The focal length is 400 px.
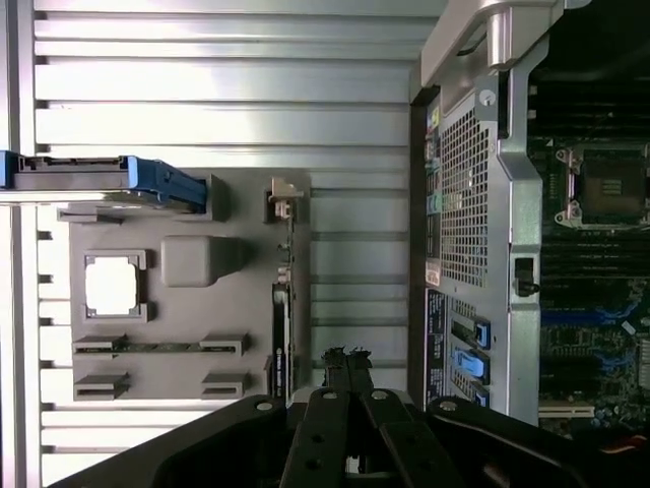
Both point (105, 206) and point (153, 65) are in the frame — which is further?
point (153, 65)

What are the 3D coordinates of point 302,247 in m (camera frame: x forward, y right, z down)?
(0.364, -0.020, -0.001)

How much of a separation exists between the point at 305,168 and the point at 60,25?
0.260 m

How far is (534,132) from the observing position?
0.348 metres

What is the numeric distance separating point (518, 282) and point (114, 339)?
322 millimetres

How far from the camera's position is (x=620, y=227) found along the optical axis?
1.155 ft

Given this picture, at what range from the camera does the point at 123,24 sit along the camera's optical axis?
362 millimetres

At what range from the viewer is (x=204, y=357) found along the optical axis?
0.361 metres

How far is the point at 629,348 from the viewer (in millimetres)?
356

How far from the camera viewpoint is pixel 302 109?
0.364 m

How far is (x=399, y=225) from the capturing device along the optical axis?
0.367m

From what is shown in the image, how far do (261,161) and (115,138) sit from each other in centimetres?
13.7

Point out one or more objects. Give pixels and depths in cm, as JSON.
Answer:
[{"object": "gpu", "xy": [281, 337], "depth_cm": 28.9}]

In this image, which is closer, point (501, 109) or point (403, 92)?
point (501, 109)

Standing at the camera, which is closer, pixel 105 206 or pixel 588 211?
pixel 105 206

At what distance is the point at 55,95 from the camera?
36.4 centimetres

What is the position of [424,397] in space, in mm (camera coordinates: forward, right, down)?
(356, 89, 132)

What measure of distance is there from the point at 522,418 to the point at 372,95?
284 mm
